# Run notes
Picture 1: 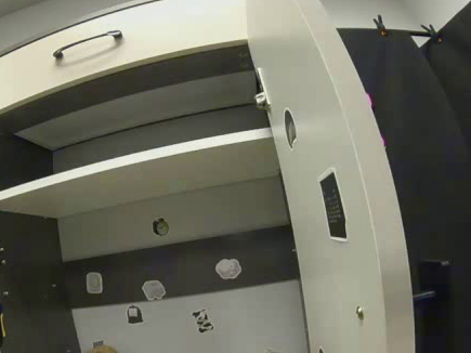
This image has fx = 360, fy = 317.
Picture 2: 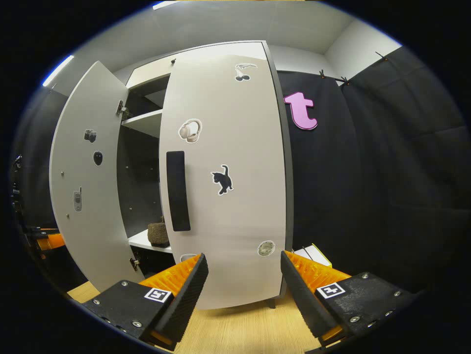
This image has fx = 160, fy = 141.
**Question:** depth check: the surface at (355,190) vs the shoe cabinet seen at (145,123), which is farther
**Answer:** The surface at (355,190).

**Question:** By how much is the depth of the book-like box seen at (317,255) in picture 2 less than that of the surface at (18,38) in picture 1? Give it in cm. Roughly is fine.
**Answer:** 72 centimetres.

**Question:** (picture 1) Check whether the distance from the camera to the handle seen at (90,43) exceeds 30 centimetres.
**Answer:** Yes.

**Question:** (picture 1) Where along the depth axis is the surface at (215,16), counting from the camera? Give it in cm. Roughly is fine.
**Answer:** 57 centimetres.

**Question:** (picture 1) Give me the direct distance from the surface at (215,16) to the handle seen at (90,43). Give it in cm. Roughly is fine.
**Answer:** 23 centimetres.

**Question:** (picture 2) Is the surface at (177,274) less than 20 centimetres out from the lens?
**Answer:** Yes.

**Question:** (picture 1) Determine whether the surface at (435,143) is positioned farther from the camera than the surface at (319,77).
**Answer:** Yes.

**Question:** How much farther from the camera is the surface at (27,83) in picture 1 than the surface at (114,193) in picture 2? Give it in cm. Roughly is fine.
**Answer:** 14 centimetres.

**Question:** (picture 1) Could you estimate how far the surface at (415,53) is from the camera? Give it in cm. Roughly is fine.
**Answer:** 116 centimetres.

